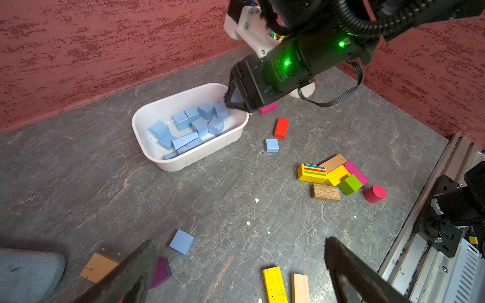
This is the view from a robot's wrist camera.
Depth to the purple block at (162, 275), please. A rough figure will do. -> 26 cm
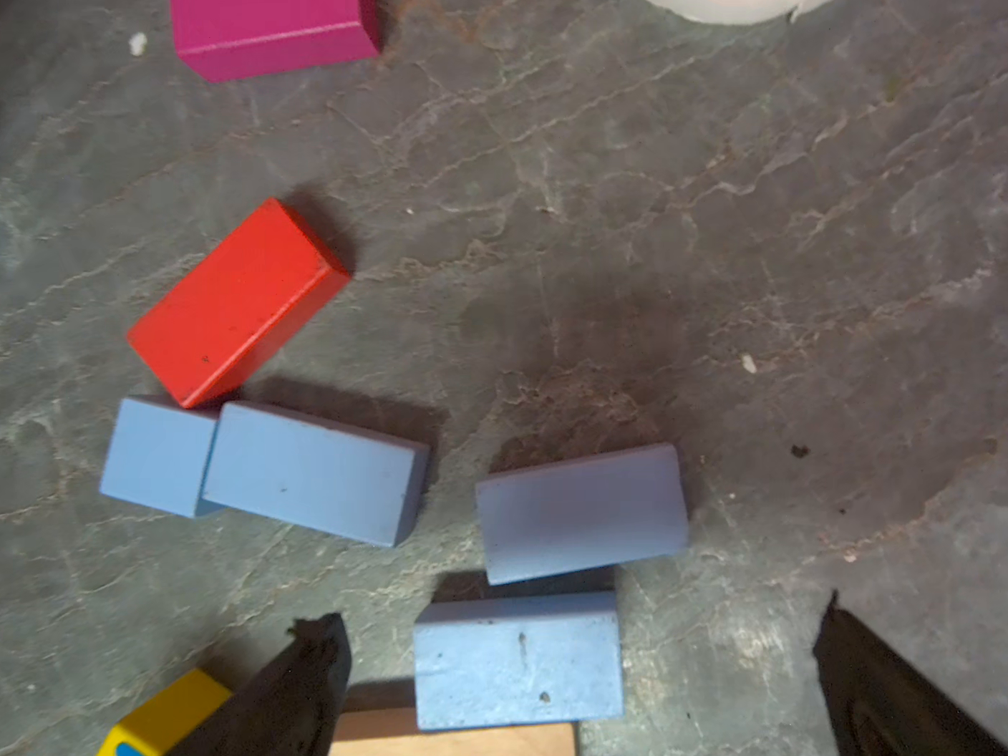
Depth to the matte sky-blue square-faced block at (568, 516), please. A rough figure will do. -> 14 cm
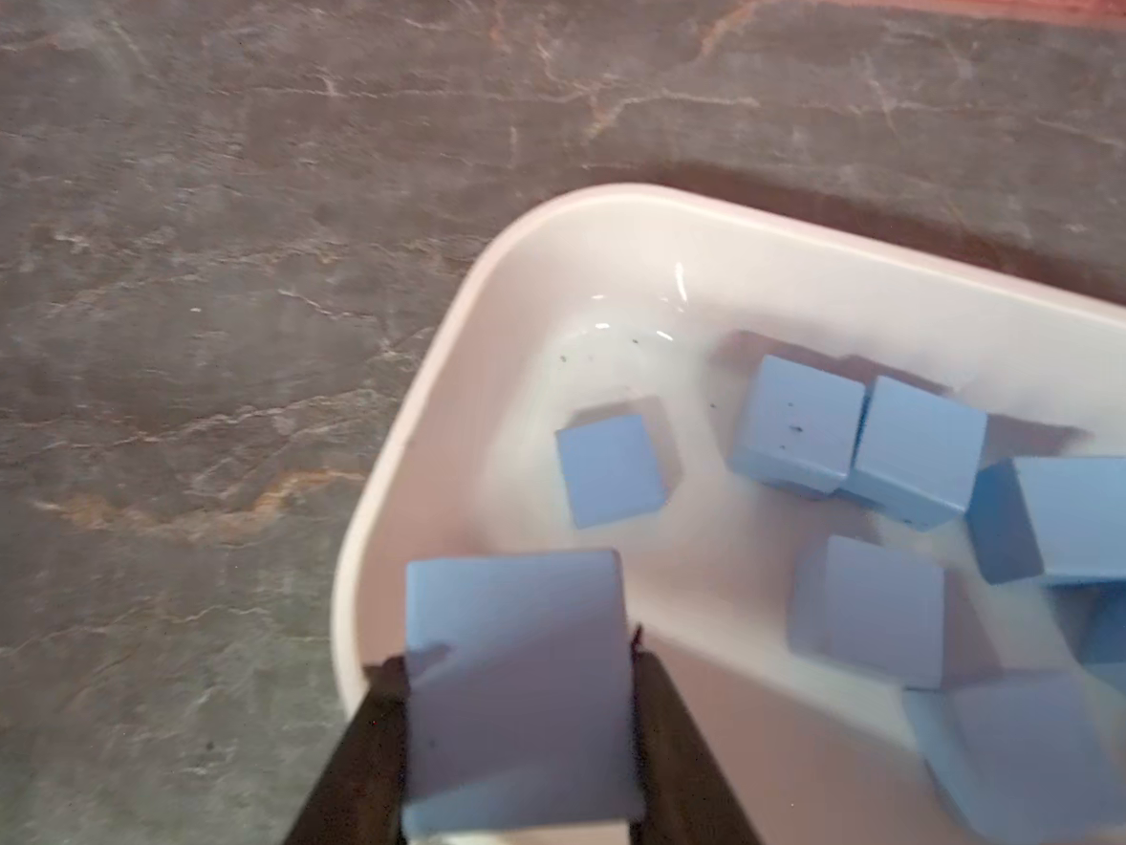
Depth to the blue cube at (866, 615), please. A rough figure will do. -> 17 cm
